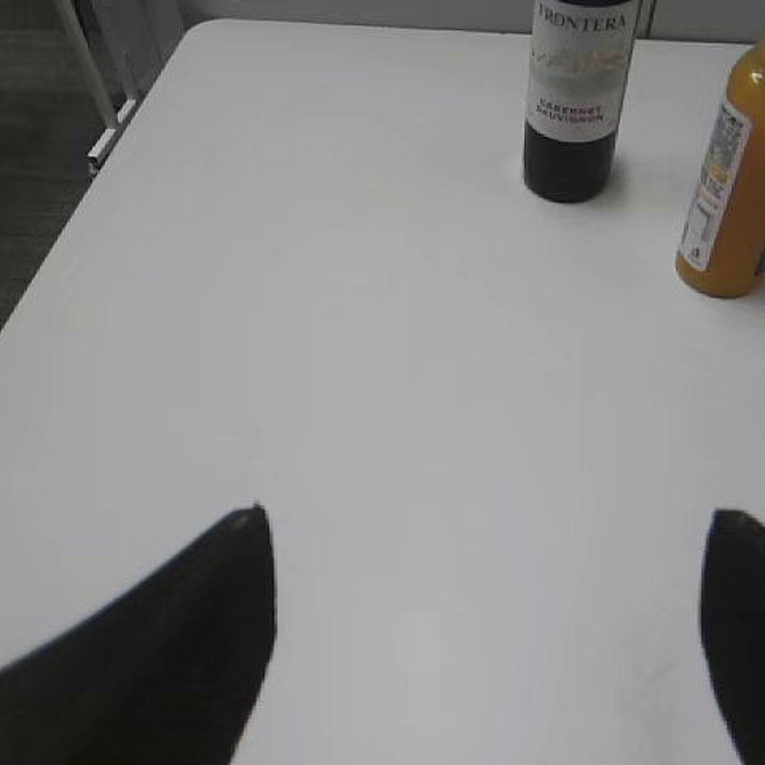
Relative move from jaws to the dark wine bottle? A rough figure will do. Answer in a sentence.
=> It's 6 centimeters to the right, 6 centimeters up and 40 centimeters forward.
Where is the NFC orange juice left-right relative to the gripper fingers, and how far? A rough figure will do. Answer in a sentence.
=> It comes to 14 centimeters to the right.
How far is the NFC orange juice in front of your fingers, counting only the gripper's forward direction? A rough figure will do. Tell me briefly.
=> 31 centimeters in the pointing direction.
